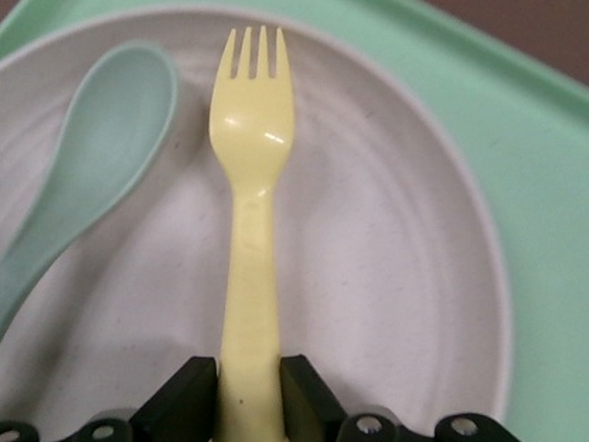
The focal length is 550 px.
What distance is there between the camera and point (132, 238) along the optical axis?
0.190m

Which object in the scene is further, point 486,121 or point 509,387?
point 486,121

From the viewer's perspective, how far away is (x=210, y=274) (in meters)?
0.188

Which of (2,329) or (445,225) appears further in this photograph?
(445,225)

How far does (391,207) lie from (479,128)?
47 millimetres

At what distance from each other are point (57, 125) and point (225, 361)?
102 millimetres

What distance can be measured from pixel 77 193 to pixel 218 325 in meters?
0.063

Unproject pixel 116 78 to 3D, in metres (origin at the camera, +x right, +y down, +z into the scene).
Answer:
(-0.060, -0.048, 0.181)

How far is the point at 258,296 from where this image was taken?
0.159 meters

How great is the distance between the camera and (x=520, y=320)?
0.186m

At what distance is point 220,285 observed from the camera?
187 mm

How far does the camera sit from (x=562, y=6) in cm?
21.2

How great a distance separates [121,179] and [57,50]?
0.159 ft

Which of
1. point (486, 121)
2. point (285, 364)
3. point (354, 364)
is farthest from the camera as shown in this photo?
point (486, 121)

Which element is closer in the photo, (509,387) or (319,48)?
(509,387)

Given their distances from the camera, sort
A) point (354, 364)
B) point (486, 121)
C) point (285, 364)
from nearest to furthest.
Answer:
point (285, 364)
point (354, 364)
point (486, 121)

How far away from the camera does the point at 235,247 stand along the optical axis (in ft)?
0.548

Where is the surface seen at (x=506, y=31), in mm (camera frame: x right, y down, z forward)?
(82, -74, 209)

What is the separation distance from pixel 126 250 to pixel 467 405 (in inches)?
4.74

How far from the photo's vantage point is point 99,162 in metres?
0.179

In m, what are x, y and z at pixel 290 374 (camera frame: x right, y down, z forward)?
(-0.001, 0.040, 0.147)

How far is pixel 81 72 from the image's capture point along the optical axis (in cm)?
18.4

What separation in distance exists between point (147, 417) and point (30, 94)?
120mm
